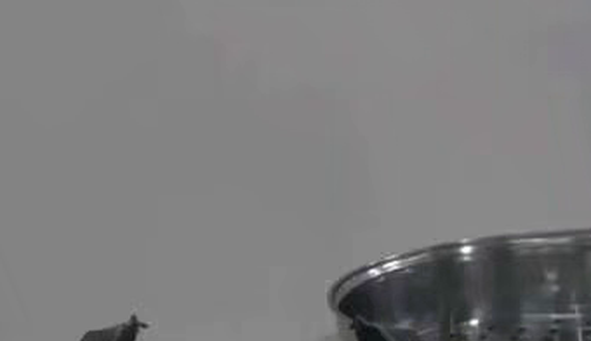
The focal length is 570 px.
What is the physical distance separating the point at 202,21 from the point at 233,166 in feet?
0.560

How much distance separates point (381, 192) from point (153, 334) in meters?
0.329

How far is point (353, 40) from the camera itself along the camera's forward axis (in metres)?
0.702

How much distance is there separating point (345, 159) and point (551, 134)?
26.5 centimetres

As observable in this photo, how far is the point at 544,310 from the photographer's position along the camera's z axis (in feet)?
1.681

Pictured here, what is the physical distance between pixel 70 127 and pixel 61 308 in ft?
0.706

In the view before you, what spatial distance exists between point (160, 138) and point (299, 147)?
6.54 inches

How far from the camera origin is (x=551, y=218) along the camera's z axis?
30.40 inches

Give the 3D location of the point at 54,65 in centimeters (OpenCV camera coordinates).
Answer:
(-27.3, -12.0, 62.4)

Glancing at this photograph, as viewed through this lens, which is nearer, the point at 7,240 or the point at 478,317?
the point at 478,317

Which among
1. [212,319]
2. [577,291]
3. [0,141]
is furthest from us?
[212,319]

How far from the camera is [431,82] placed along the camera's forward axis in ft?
2.384

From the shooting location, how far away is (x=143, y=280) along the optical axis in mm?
666

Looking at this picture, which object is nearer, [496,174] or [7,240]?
[7,240]

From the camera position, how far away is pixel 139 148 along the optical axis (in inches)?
25.73

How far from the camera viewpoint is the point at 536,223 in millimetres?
769

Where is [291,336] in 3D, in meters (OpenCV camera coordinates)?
(-0.007, 0.208, 0.714)

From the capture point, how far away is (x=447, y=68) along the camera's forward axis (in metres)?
0.730

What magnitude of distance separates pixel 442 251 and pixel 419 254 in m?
0.022

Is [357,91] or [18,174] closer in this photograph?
[18,174]

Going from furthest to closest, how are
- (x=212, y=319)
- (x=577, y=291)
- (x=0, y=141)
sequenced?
(x=212, y=319), (x=0, y=141), (x=577, y=291)

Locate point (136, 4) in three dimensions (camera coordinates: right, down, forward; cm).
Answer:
(-18.2, -18.9, 64.2)

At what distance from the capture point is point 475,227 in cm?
75.2
